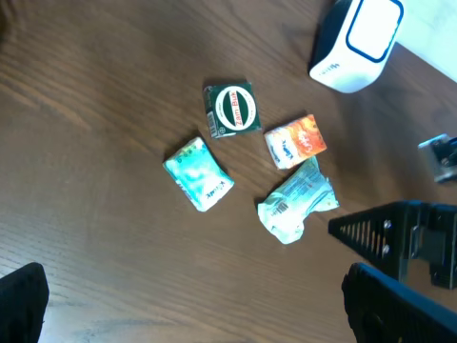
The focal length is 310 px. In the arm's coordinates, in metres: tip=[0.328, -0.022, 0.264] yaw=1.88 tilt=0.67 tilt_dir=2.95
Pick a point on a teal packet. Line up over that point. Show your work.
Teal packet: pixel (195, 171)
Going straight down, the gripper lands at: (104, 227)
Offset right in the image ≈ 0.096 m
Offset up in the image ≈ 0.065 m
Image right, in the arm's axes = (cos(yaw), sin(yaw)) = (cos(1.88), sin(1.88)) = (-0.304, 0.953)
Image up, in the arm's axes = (-sin(yaw), cos(yaw)) = (-0.953, -0.304)
Move = offset right * image right + offset up * image up = 0.096 * (-0.304, 0.953) + 0.065 * (-0.953, -0.304) = (-0.091, 0.072) m
Goal = tip + move = (0.328, -0.022) + (-0.091, 0.072) = (0.237, 0.050) m
Distance to move = sqrt((-0.091)^2 + 0.072^2) = 0.116 m
Lined up before moving (within 0.02 m)? 0.116 >= 0.02, so no
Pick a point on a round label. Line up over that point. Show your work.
Round label: pixel (235, 104)
Going straight down, the gripper lands at: (104, 227)
Offset right in the image ≈ 0.151 m
Offset up in the image ≈ 0.154 m
Image right, in the arm's axes = (cos(yaw), sin(yaw)) = (cos(1.88), sin(1.88)) = (-0.304, 0.953)
Image up, in the arm's axes = (-sin(yaw), cos(yaw)) = (-0.953, -0.304)
Move = offset right * image right + offset up * image up = 0.151 * (-0.304, 0.953) + 0.154 * (-0.953, -0.304) = (-0.193, 0.097) m
Goal = tip + move = (0.328, -0.022) + (-0.193, 0.097) = (0.135, 0.075) m
Distance to move = sqrt((-0.193)^2 + 0.097^2) = 0.216 m
Lined up before moving (within 0.02 m)? 0.216 >= 0.02, so no
